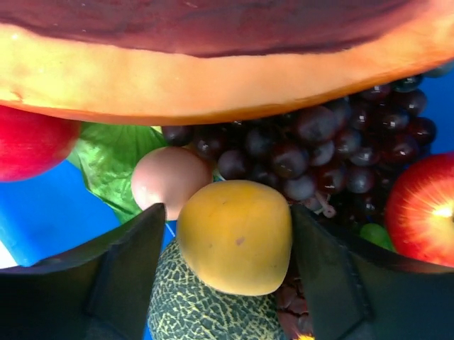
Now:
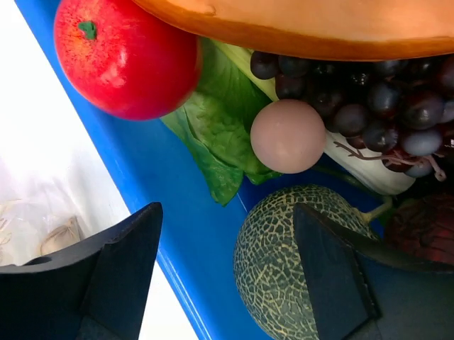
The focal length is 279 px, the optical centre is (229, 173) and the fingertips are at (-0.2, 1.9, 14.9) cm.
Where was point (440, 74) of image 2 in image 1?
[297, 126]
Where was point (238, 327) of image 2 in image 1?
out of view
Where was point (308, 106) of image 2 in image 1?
[187, 153]
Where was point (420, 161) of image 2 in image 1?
[307, 201]
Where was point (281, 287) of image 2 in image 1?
[177, 336]
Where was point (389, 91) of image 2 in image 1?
[260, 138]
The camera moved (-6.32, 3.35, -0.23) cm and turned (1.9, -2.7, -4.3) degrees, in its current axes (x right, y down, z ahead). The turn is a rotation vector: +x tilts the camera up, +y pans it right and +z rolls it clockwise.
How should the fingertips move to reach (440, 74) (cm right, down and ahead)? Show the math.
Match in image 1: (297, 126)
Lens distortion: small
With the camera's turn undone = (297, 126) rotated by (-1.9, 2.7, 4.3) degrees = (314, 141)
Parallax in x = 314 - 440 = -126 px
Pixels from centre = 314 - 229 = 85 px
Depth = (focal length * move right - pixels from centre * move ahead) / parallax = (279 * (-6.32) - 85 * (-0.23)) / (-126) = (-1763.28 - (-19.55)) / (-126) = -1743.73 / (-126) = 13.8 cm
Right of the camera: about 10.6 cm
Down from the camera: about -5.0 cm
From the fingertips = (right, down, depth) - fingertips = (10.6, -5.0, 13.8) - (-0.2, 1.9, 14.9) = (10.8, -6.9, -1.1) cm
If I closed now, would that point be between the fingertips? no
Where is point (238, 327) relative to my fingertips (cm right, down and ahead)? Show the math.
Match in image 1: out of view, so can't triangulate
Depth by eye: about 19.7 cm
Right of the camera: about 0.6 cm
Down from the camera: about 11.1 cm
From the fingertips = (right, down, depth) - fingertips = (0.6, 11.1, 19.7) - (-0.2, 1.9, 14.9) = (0.8, 9.2, 4.8) cm
If I closed now, would that point be between the fingertips? no
